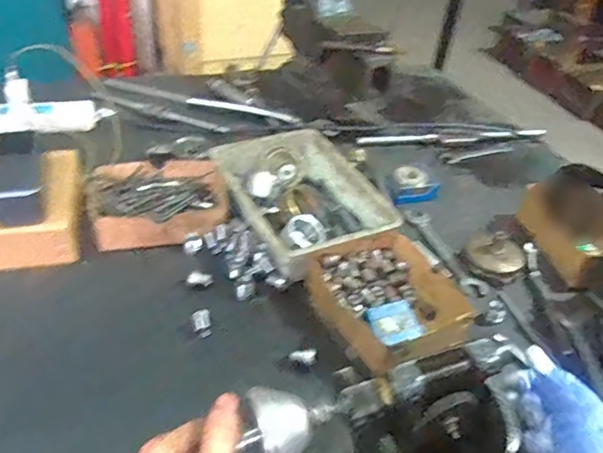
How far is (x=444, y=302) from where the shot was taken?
0.634 meters

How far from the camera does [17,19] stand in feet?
6.842

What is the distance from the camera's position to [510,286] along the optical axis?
0.681m

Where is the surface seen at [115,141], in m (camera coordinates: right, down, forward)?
(-0.309, -0.142, 0.891)

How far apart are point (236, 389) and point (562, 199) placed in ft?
1.737

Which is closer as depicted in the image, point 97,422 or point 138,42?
point 97,422

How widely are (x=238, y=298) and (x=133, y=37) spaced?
1962 mm

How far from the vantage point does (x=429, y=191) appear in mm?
807

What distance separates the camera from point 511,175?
0.941 metres

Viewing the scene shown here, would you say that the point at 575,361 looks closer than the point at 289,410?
No

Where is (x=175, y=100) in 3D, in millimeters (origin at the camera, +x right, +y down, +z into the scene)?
(-230, -232, 980)

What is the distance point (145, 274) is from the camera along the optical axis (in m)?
0.643

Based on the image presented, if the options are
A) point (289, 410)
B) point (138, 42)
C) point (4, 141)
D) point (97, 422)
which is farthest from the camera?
point (138, 42)

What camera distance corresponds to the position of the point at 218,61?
2.293 meters

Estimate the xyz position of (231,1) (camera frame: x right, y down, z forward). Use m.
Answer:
(-0.283, -0.910, 2.159)

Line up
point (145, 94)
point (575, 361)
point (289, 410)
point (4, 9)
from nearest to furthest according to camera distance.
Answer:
point (289, 410), point (575, 361), point (145, 94), point (4, 9)

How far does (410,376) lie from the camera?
36.5cm

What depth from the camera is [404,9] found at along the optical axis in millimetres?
2043

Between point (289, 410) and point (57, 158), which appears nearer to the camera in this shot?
point (289, 410)

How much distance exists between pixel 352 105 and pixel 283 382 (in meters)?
0.646

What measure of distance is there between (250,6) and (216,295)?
5.962 ft

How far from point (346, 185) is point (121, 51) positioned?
1.841 meters

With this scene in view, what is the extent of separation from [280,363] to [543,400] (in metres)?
0.249
